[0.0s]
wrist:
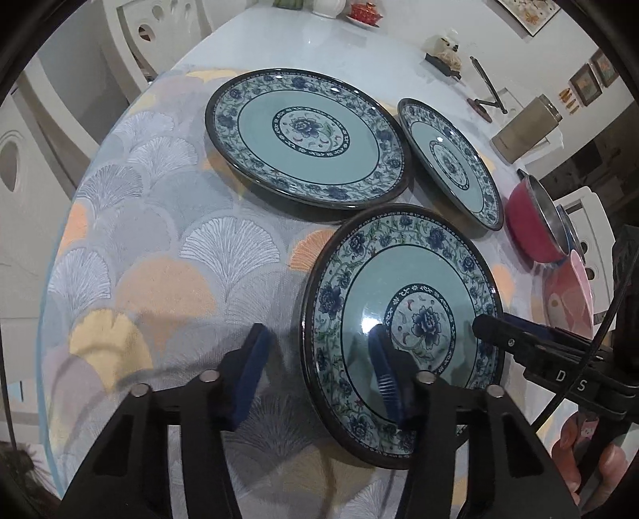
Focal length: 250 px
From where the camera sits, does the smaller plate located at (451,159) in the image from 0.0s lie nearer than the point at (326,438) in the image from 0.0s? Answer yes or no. No
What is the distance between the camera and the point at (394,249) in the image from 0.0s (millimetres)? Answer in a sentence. The distance between the lens and the point at (394,249) in the image from 0.0s is 160 millimetres.
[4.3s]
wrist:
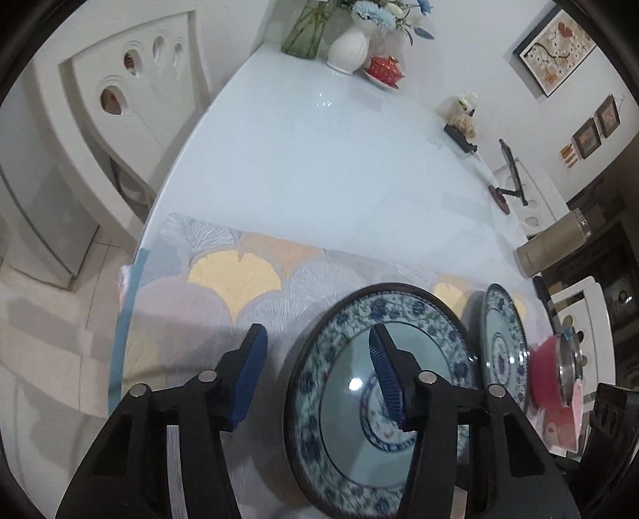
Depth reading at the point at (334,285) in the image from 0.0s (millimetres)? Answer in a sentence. The estimated depth of the point at (334,285) in the image from 0.0s from the camera is 134 millimetres.
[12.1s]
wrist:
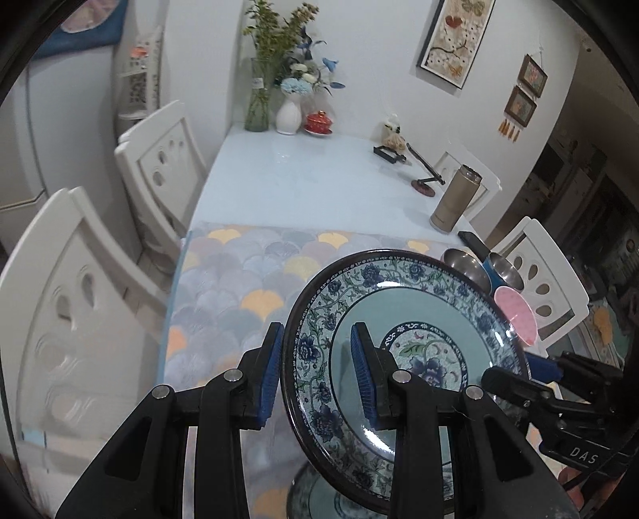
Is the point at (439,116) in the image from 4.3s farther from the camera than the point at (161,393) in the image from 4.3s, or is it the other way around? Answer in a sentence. Of the two, the point at (439,116) in the image from 4.3s and the point at (161,393) in the image from 4.3s, the farther is the point at (439,116) in the image from 4.3s.
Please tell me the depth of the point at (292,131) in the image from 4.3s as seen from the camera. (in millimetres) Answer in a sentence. The point at (292,131) in the image from 4.3s sits 256 millimetres from the camera.
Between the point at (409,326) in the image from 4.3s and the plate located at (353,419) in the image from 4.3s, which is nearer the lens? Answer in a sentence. Of the plate located at (353,419) in the image from 4.3s and the point at (409,326) in the image from 4.3s, the shallower in depth is the plate located at (353,419) in the image from 4.3s.
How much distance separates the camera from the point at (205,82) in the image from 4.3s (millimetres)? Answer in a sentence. The camera sees the point at (205,82) in the image from 4.3s at a depth of 335 millimetres.
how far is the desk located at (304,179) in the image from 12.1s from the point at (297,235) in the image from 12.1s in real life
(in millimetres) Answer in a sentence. Measured in 3D, the distance from the point at (297,235) in the image from 12.1s to the desk located at (304,179) in the image from 12.1s is 232 millimetres.
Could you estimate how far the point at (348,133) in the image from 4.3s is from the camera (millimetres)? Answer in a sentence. From the look of it, the point at (348,133) in the image from 4.3s is 304 millimetres from the camera.
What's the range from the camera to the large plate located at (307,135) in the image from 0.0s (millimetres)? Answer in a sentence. Looking through the camera, the large plate located at (307,135) in the image from 0.0s is about 183 millimetres away.
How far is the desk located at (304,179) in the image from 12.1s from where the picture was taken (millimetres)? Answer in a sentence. The range from the camera to the desk located at (304,179) in the image from 12.1s is 593 millimetres.
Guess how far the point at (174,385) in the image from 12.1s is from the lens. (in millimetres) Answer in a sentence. Measured from the camera, the point at (174,385) in the image from 12.1s is 220 millimetres away.
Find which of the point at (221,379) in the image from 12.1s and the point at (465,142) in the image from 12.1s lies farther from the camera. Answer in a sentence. Between the point at (465,142) in the image from 12.1s and the point at (221,379) in the image from 12.1s, the one that lies farther from the camera is the point at (465,142) in the image from 12.1s.
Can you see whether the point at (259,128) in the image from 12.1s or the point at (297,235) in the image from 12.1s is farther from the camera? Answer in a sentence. Depth comparison of the point at (259,128) in the image from 12.1s and the point at (297,235) in the image from 12.1s: the farther is the point at (259,128) in the image from 12.1s.
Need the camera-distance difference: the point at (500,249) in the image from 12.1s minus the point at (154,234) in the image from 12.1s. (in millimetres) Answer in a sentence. The front-to-back separation from the point at (154,234) in the image from 12.1s back to the point at (500,249) in the image from 12.1s is 176 millimetres.
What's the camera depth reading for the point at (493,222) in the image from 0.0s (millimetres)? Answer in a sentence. The point at (493,222) in the image from 0.0s has a depth from the camera of 214 millimetres.
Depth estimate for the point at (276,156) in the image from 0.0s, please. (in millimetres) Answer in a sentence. The distance from the camera to the point at (276,156) in the image from 0.0s comes out to 164 millimetres.
